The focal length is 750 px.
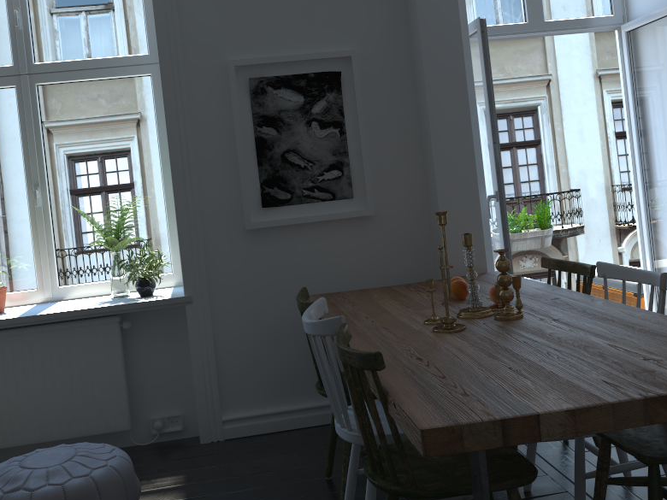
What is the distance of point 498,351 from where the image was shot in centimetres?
226

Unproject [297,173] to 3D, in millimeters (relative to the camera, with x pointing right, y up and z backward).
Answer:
(-193, 409, -3970)

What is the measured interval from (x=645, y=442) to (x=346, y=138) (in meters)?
2.30

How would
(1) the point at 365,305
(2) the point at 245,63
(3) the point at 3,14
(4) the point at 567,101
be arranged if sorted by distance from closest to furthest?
(1) the point at 365,305 → (2) the point at 245,63 → (3) the point at 3,14 → (4) the point at 567,101

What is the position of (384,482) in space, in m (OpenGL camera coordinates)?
(0.14, -0.62, -2.08)

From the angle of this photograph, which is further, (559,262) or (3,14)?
(3,14)

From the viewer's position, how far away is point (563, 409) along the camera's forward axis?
1677 mm

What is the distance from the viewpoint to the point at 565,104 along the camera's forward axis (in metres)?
12.8

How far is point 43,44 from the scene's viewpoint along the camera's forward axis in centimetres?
420

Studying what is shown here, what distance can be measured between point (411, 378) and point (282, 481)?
5.00 ft

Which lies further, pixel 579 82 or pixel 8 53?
pixel 579 82

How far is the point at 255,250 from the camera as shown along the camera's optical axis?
397 centimetres

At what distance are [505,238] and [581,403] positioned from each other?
7.94 ft

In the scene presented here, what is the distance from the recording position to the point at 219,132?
3898mm

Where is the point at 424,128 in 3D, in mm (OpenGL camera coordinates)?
(483, 644, -3958)

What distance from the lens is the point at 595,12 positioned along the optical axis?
24.2 metres

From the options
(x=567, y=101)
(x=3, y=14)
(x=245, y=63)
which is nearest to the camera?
(x=245, y=63)

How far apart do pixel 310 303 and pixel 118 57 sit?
2197 mm

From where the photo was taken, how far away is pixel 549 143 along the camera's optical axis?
42.1 ft

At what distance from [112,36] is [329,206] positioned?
1.62 m

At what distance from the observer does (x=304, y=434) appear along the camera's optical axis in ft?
12.9

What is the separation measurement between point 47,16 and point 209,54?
109 centimetres

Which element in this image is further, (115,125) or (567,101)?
(567,101)
